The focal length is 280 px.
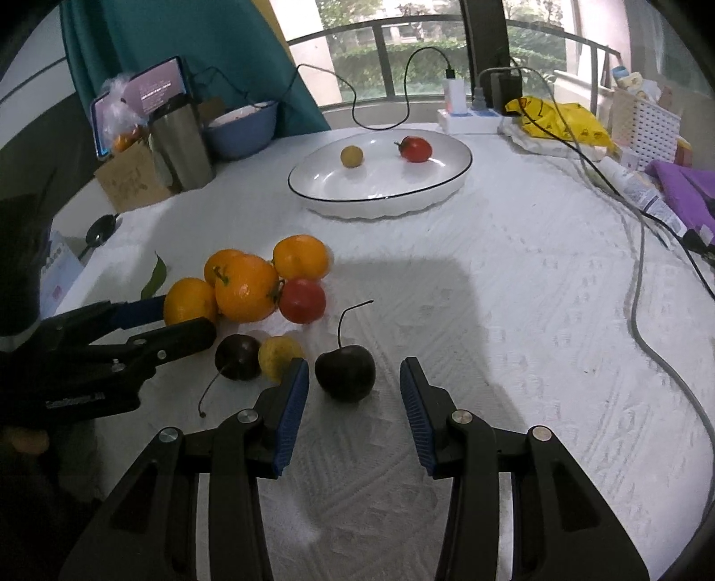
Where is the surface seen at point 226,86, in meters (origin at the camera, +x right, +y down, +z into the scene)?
(-0.290, -0.471, 0.448)

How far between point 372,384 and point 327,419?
28mm

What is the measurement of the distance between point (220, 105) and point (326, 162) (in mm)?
396

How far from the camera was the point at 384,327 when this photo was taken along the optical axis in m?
0.149

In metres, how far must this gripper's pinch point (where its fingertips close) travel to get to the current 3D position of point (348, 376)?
0.015

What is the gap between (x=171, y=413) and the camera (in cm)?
13.5

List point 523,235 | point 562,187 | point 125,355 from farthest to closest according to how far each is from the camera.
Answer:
point 562,187
point 523,235
point 125,355

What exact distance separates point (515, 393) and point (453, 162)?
8.46 inches

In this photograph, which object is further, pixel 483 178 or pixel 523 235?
pixel 483 178

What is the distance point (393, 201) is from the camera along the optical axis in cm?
18.4

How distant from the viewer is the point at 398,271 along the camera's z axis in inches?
6.88

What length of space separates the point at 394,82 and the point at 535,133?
1.713 meters

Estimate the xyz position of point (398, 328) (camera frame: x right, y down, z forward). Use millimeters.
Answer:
(24, 19, 147)

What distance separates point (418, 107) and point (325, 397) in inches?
74.01

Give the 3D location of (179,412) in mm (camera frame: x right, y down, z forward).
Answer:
(-109, 75, 135)

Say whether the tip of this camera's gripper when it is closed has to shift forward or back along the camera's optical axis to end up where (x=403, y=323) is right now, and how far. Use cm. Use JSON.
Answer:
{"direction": "forward", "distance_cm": 1.9}

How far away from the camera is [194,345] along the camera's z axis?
0.436 ft

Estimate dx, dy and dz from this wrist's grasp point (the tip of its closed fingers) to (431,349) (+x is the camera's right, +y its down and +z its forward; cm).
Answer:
(3.9, -0.8, 0.5)

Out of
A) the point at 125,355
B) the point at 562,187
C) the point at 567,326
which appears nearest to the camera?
the point at 125,355

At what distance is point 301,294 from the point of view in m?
0.151

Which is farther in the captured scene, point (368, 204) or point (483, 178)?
point (483, 178)

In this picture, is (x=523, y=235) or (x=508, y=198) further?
(x=508, y=198)

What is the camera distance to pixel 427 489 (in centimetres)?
9.0

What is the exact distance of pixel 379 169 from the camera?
270 mm

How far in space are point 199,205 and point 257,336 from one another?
0.278m

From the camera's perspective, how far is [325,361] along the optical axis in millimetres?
120

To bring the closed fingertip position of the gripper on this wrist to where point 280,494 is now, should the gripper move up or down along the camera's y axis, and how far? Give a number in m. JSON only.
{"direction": "down", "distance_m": 0.057}
